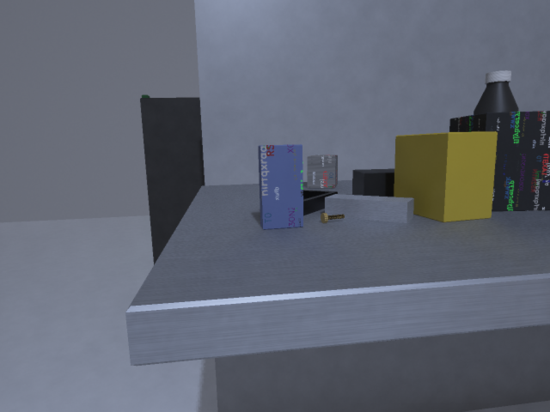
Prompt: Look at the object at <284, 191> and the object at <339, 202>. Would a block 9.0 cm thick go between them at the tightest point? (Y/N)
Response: N

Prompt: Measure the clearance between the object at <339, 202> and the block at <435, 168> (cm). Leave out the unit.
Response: 0.9

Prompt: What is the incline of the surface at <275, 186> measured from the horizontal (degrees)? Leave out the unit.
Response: 90

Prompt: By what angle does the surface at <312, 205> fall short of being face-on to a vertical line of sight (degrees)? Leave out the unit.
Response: 90

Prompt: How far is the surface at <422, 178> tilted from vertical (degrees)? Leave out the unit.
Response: 0

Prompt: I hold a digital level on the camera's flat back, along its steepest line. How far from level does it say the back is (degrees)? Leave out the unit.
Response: 81

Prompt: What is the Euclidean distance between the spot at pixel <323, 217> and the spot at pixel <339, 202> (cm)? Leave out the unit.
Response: 3.4

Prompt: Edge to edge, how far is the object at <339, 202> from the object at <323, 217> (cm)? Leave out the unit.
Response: 1.5

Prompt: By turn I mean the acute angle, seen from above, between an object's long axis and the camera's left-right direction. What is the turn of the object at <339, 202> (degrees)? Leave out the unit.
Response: 32

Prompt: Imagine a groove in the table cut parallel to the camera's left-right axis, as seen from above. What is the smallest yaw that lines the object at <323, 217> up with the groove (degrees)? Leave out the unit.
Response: 17

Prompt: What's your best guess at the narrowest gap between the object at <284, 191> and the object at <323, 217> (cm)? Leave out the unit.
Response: 2.1

